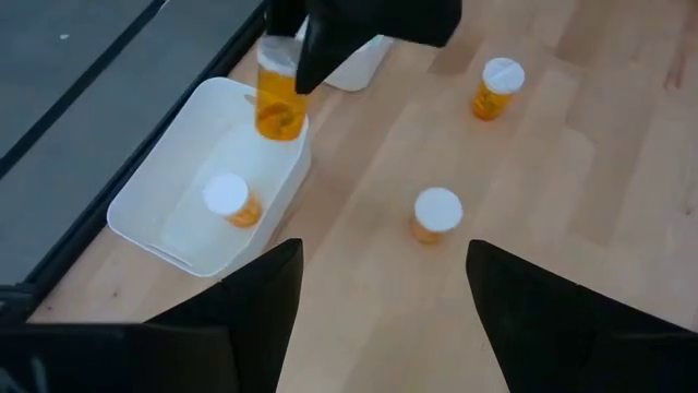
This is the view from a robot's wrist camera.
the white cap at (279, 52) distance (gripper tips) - 200 mm
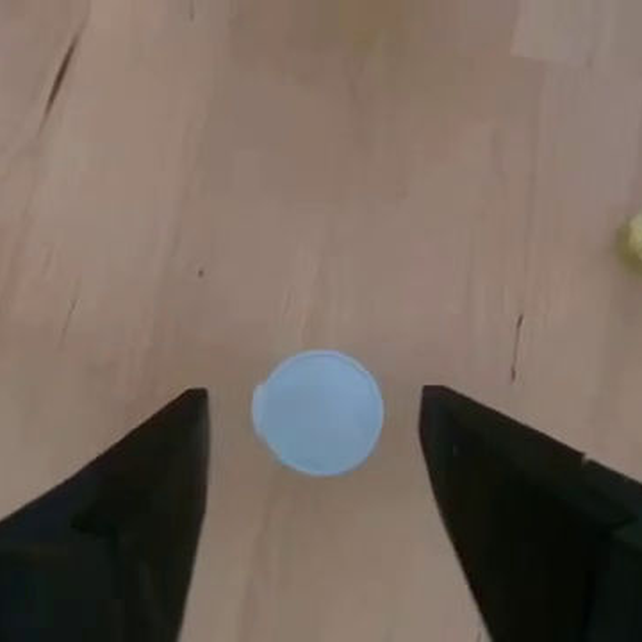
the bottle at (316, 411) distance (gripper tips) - 8 mm
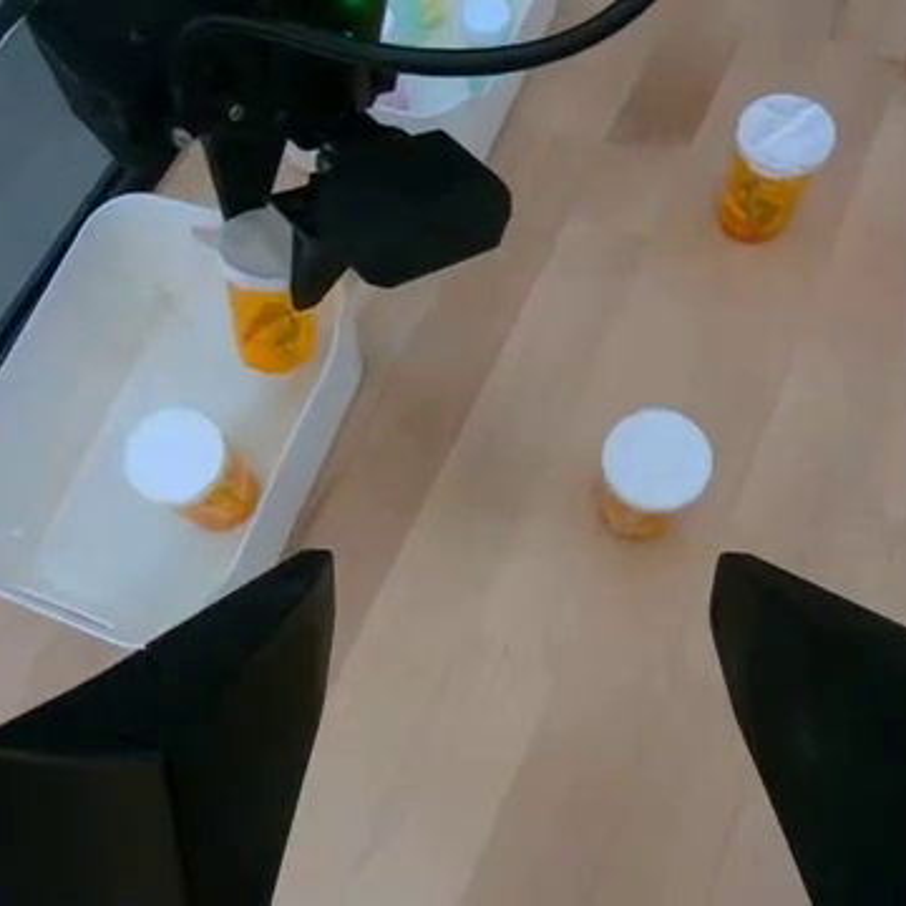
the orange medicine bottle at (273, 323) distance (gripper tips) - 294 mm
